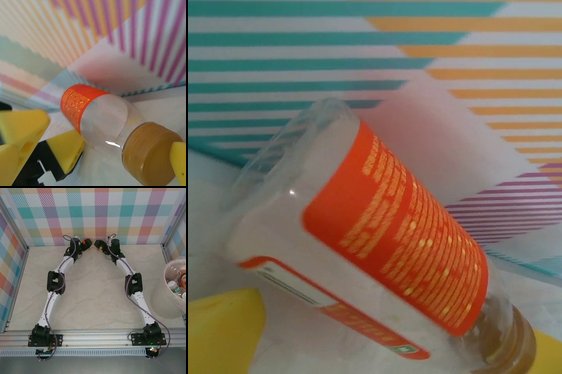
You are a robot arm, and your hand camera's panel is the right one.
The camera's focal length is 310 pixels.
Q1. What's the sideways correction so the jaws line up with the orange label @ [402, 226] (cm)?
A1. 0.4 cm to the left

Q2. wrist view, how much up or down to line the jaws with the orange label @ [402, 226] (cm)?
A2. 2.6 cm up

